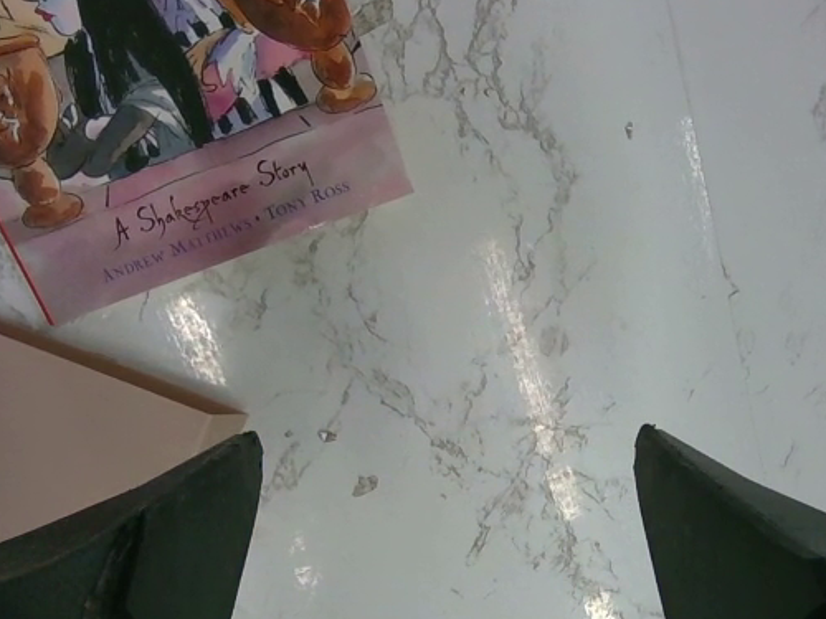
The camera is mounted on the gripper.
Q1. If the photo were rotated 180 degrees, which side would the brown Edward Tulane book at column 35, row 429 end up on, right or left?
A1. Right.

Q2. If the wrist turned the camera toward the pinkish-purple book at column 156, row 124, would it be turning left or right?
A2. Left.

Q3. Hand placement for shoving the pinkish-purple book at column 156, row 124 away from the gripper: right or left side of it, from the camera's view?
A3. Right.

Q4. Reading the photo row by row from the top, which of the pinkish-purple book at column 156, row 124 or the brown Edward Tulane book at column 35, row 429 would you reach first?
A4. The pinkish-purple book.

